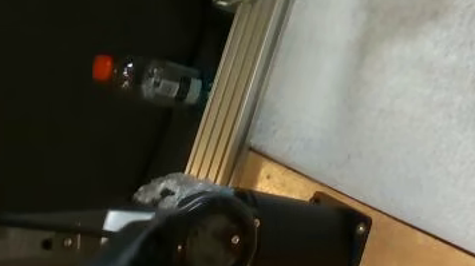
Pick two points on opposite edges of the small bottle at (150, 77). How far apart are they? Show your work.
Physical size ≈ 7.0 cm
Edge pixels: (147, 100), (154, 59)
Size in the image = sqrt((154 - 147)^2 + (100 - 59)^2) = 42 px
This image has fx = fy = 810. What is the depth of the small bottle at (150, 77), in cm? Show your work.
Depth = focal length * physical size / size in the image = 810 * 7.0 / 42 = 135.0 cm
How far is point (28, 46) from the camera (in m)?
1.326
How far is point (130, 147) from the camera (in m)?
1.444
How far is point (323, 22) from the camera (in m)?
0.713
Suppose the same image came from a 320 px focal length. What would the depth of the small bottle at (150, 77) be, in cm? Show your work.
Depth = focal length * physical size / size in the image = 320 * 7.0 / 42 = 53.3 cm
